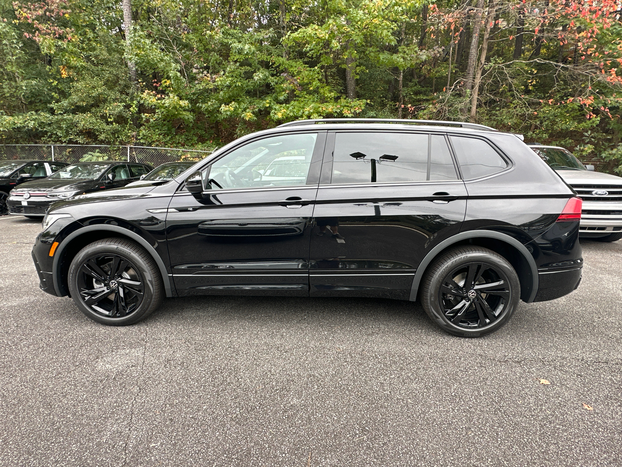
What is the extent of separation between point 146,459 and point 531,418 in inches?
85.8

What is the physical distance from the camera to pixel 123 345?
268cm

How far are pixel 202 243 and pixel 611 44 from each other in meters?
13.2

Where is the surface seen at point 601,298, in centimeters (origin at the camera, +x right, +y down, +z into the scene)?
(328, 73, 371)

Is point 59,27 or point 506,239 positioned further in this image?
point 59,27

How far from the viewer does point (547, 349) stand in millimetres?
2709

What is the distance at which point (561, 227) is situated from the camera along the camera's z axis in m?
2.68

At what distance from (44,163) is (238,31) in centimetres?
884

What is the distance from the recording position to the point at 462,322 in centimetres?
287

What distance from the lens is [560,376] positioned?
2355 millimetres

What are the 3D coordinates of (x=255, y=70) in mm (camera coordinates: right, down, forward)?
(-2409, -7141, 14430)

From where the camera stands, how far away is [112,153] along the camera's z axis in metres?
13.0

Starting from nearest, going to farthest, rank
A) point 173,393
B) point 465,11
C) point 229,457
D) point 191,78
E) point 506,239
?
point 229,457 < point 173,393 < point 506,239 < point 465,11 < point 191,78

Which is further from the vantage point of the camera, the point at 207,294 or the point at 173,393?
the point at 207,294

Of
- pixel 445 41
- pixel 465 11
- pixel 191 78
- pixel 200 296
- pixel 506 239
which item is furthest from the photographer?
pixel 445 41

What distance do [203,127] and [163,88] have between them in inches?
96.8

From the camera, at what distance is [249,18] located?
15.6m

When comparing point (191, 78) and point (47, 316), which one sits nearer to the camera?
point (47, 316)

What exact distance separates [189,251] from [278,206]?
87 cm

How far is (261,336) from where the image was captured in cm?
285

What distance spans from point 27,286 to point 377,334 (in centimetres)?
405

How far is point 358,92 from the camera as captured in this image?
1711 cm

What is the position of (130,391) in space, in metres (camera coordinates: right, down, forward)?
(-1.18, 1.03, 2.16)
